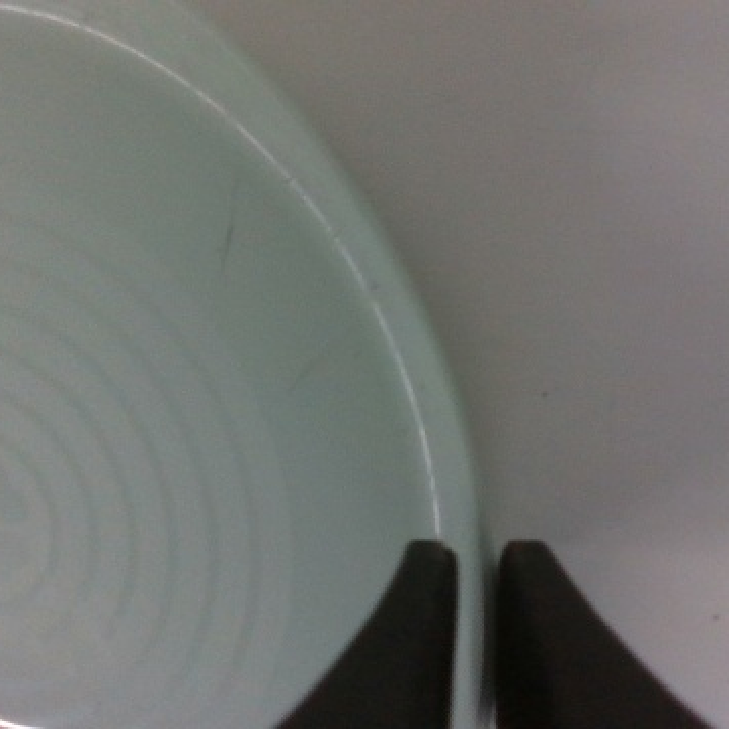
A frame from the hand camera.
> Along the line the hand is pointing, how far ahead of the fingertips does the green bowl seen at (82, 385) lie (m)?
0.039
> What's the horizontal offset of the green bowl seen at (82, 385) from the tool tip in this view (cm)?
6.3 left
